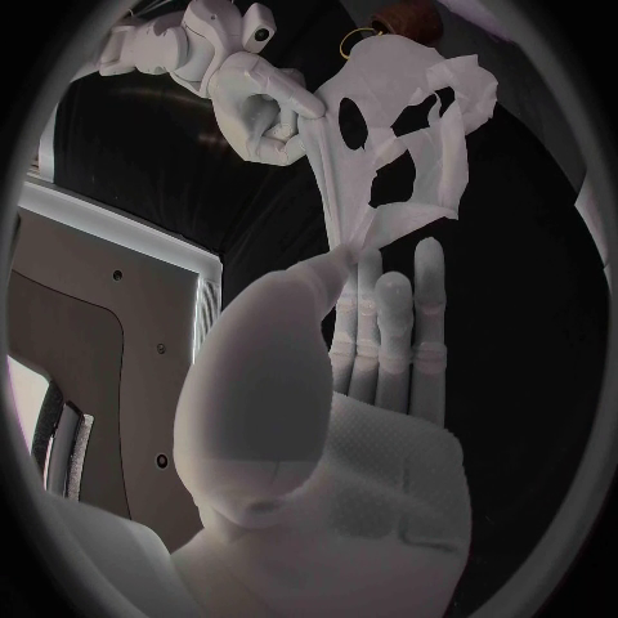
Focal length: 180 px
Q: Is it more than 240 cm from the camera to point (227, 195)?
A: No
